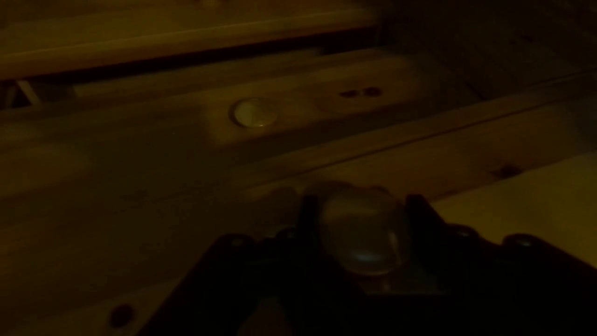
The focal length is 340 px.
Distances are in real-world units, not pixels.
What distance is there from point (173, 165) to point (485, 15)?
1.948 ft

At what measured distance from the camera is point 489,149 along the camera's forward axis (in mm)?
220

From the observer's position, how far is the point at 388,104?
0.404m

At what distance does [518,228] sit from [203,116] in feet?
0.993

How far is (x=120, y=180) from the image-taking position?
304 mm

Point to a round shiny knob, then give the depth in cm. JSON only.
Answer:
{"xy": [364, 233], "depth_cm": 15.1}

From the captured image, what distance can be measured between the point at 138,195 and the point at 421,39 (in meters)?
0.451

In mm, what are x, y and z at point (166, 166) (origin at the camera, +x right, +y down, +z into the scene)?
(-125, -3, 318)

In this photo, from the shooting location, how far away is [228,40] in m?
0.443

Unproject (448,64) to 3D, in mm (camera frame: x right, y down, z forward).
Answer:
(207, -147, 476)

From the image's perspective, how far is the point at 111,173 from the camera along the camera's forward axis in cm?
30.9

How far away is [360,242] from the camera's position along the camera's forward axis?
0.486 feet

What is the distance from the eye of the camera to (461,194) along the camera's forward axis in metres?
0.185

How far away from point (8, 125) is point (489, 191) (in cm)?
43.6

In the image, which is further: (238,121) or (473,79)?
(473,79)

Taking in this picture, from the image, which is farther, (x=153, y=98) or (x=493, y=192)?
(x=153, y=98)

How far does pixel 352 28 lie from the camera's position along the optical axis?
0.499 meters

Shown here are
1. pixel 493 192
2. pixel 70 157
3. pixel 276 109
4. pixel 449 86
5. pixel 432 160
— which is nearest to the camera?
pixel 493 192
